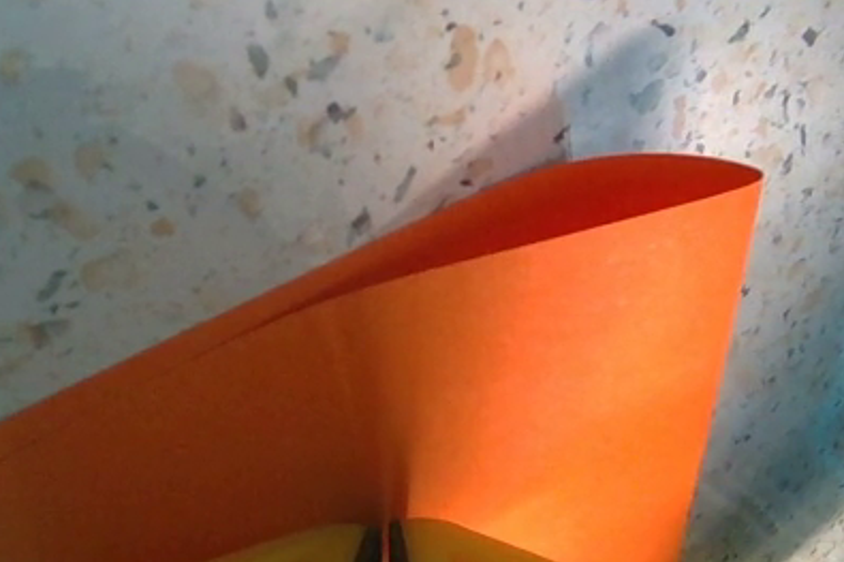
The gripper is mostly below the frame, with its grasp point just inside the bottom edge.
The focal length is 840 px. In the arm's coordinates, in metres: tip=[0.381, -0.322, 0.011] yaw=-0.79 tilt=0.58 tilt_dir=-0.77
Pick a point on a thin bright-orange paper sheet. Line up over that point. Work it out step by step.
Thin bright-orange paper sheet: at (501, 368)
Going straight down, the gripper lands at: (375, 553)
Offset right in the image ≈ 0.013 m
Offset up in the image ≈ 0.022 m
Image right, in the arm's axes = (cos(yaw), sin(yaw)) = (cos(-0.79), sin(-0.79)) = (0.704, -0.710)
Image up, in the arm's axes = (-sin(yaw), cos(yaw)) = (0.710, 0.704)
Move = offset right * image right + offset up * image up = 0.013 * (0.704, -0.710) + 0.022 * (0.710, 0.704) = (0.025, 0.006) m
New position = tip + move = (0.381, -0.322) + (0.025, 0.006) = (0.406, -0.316) m
Distance to move = sqrt(0.025^2 + 0.006^2) = 0.026 m
Lined up before the move (within 0.02 m)? 0.026 >= 0.02, so no
